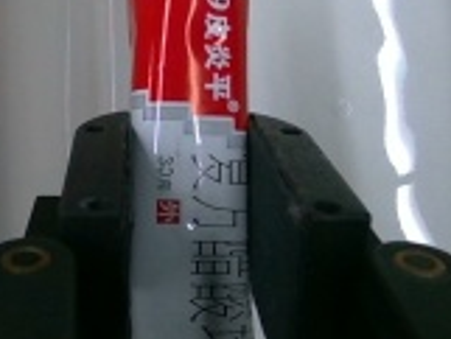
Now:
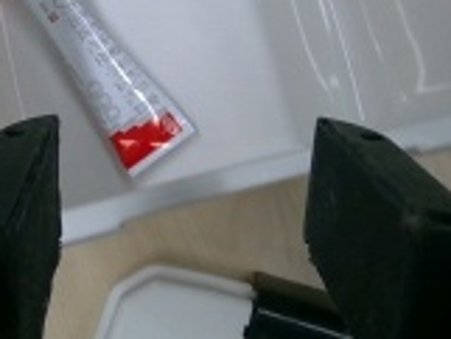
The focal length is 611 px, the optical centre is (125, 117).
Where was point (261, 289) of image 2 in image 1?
out of view
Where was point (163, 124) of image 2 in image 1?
out of view
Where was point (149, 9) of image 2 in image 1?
hidden
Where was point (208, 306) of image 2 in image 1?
out of view
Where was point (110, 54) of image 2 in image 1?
hidden
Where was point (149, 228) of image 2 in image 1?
out of view
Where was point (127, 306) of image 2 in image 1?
out of view
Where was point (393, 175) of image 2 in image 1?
on the gripper
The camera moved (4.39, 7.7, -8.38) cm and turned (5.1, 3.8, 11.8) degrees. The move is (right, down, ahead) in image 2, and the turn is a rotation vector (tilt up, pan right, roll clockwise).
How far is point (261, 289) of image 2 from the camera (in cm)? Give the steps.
Match in image 1: out of view, so can't triangulate
Depth: about 24.0 cm
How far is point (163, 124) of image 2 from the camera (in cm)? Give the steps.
Match in image 1: out of view, so can't triangulate
Depth: about 26.3 cm
